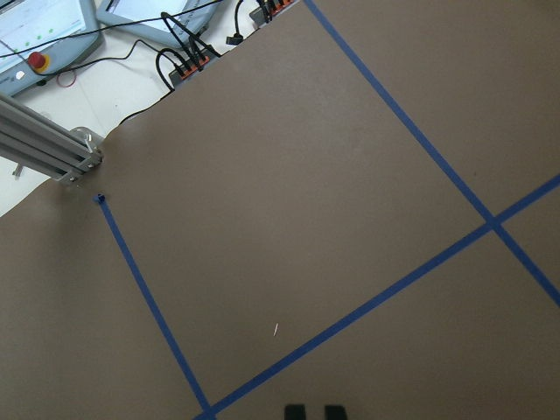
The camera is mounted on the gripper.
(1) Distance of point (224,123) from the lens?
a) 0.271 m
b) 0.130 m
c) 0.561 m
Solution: c) 0.561 m
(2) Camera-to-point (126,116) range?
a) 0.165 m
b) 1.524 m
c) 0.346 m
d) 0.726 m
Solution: d) 0.726 m
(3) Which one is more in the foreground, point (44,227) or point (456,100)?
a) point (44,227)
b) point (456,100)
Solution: b) point (456,100)
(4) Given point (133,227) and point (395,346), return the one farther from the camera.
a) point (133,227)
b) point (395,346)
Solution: a) point (133,227)
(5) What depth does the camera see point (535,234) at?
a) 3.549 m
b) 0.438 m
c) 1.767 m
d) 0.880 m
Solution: b) 0.438 m
